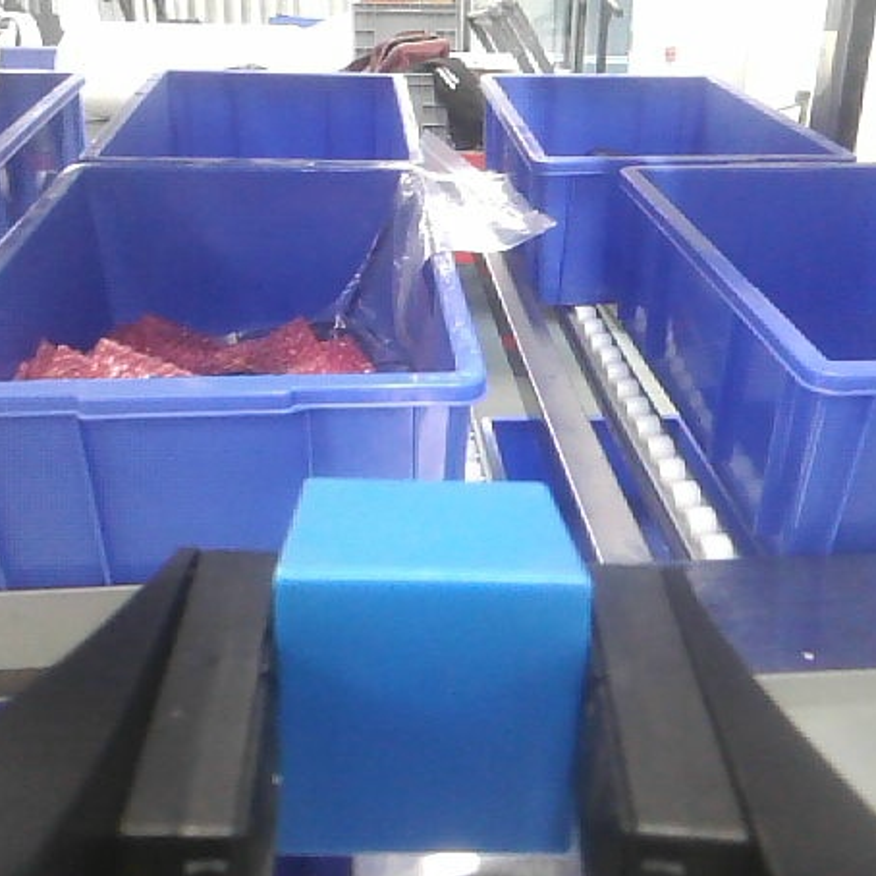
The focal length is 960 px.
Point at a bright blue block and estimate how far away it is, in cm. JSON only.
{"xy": [433, 666], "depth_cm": 10.4}
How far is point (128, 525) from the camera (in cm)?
60.2
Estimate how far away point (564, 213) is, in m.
1.003
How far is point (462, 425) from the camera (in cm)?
59.7
